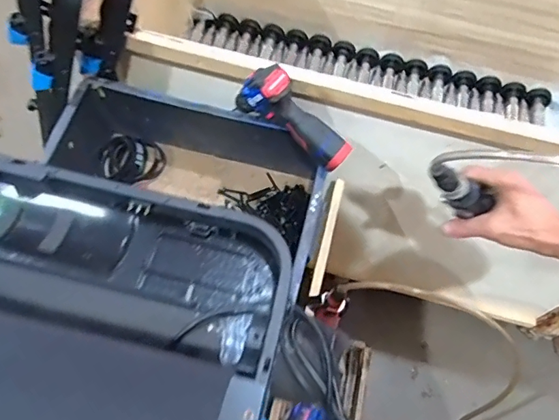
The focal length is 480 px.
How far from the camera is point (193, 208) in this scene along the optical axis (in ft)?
1.90

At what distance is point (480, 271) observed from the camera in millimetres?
1258

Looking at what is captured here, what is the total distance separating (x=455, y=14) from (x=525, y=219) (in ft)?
3.15

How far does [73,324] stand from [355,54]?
1.08 m

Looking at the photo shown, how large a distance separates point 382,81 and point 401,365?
812 mm

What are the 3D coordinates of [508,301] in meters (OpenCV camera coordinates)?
(0.631, 0.253, 1.321)

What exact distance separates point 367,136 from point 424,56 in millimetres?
648

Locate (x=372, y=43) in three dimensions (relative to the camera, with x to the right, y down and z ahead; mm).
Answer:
(274, -488, 1408)

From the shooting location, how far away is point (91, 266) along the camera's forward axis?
0.58 metres

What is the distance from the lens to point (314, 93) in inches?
31.55

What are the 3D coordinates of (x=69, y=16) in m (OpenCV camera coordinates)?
(-0.316, -0.292, 0.720)

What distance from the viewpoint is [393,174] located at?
0.97 m

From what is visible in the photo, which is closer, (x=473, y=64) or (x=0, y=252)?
(x=0, y=252)

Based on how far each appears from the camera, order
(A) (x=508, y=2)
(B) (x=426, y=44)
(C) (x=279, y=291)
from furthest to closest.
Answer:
(B) (x=426, y=44), (A) (x=508, y=2), (C) (x=279, y=291)

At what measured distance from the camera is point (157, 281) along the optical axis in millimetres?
569

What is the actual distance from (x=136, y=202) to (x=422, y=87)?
97.4 centimetres

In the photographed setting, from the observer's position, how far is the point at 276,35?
53.62 inches

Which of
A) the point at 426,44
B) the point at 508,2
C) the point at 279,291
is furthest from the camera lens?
the point at 426,44

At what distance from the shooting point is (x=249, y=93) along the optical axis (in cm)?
76.6

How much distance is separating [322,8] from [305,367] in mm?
1089

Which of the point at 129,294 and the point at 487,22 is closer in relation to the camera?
the point at 129,294

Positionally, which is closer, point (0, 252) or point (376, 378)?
point (0, 252)

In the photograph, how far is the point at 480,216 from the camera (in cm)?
54.9
